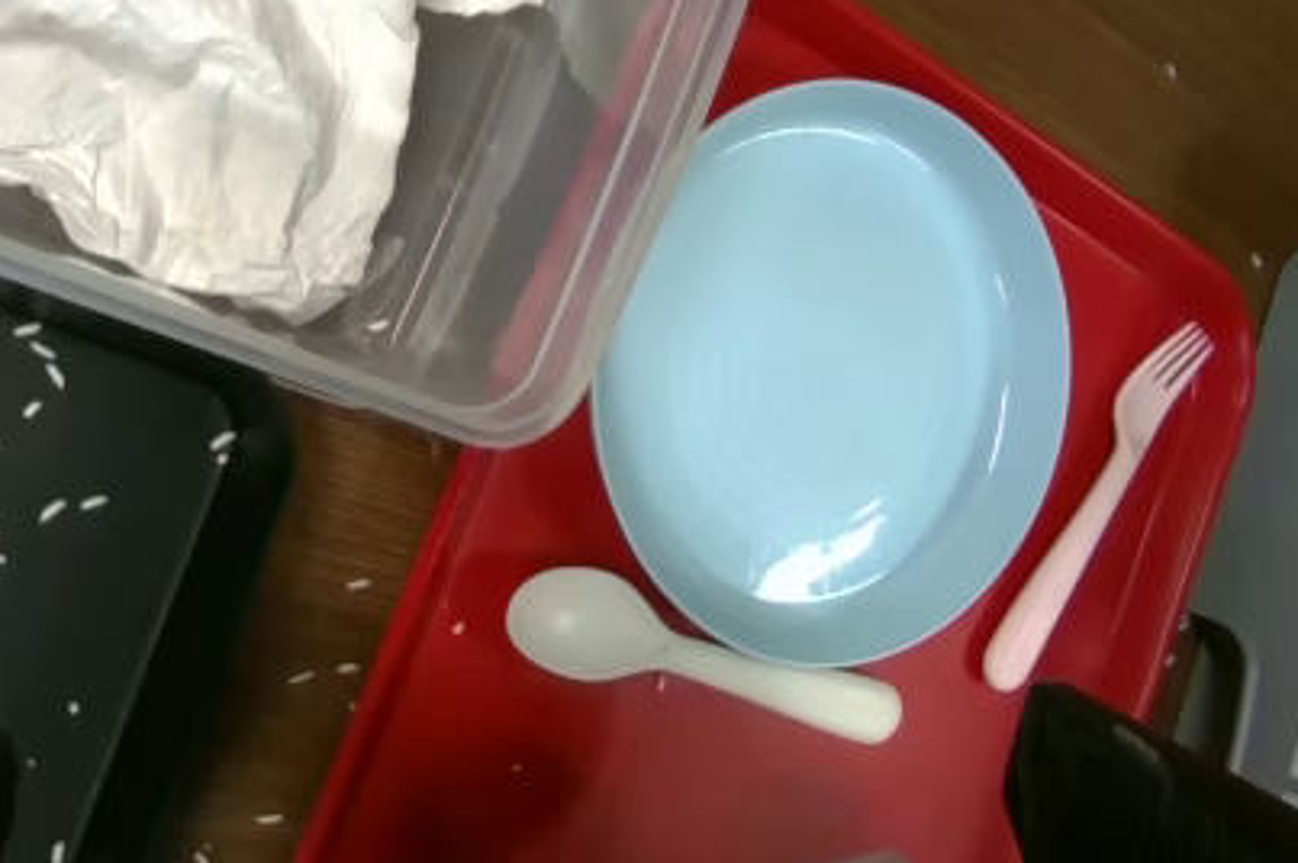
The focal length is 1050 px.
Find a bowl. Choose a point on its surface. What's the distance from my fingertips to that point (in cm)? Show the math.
Where the fingertips would meet: pixel (503, 737), depth ≈ 9.5 cm
Bowl: pixel (835, 365), depth ≈ 34.8 cm
Forward = object depth − fingertip depth = 34.8 − 9.5 = 25.3 cm
Right of the fingertips ≈ 10.8 cm
Down from the fingertips ≈ -3.4 cm
Straight-line distance = √(forward² + right² + down²) = √(25.3² + 10.8² + (-3.4)²) = 27.7 cm
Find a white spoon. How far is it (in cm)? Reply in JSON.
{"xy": [591, 635], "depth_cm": 31.1}
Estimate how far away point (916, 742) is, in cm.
37.2
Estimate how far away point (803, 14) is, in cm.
33.2
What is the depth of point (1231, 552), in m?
0.411
